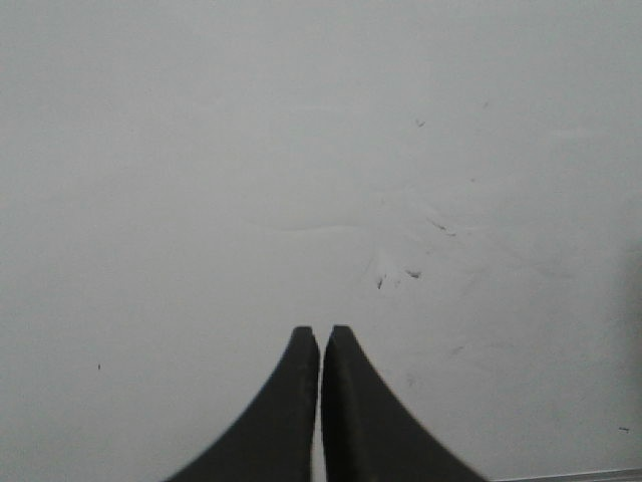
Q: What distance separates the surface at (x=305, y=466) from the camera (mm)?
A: approximately 64 mm
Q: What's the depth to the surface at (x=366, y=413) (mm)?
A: approximately 78 mm
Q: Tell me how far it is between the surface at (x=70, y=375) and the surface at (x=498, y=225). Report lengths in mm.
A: approximately 235 mm
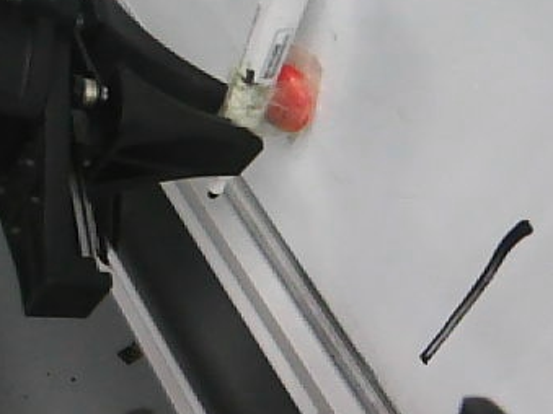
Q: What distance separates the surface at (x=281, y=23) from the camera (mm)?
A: approximately 261 mm
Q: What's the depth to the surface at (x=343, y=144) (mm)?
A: approximately 287 mm
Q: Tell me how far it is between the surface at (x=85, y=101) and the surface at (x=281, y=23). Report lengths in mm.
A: approximately 67 mm
